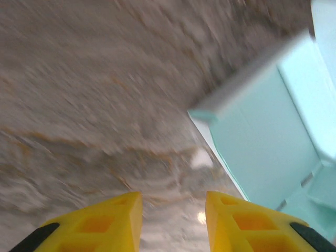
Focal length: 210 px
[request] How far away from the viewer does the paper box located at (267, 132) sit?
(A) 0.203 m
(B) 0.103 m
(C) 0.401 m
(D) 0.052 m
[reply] A
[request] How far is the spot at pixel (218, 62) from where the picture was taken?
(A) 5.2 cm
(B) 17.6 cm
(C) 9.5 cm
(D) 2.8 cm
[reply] B
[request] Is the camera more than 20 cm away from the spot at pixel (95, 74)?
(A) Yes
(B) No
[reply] B
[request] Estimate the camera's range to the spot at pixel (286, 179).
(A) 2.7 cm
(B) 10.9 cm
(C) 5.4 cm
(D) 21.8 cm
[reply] D
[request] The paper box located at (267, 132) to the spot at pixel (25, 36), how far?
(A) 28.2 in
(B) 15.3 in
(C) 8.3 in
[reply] C
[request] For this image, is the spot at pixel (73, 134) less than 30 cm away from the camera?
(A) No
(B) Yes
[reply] B
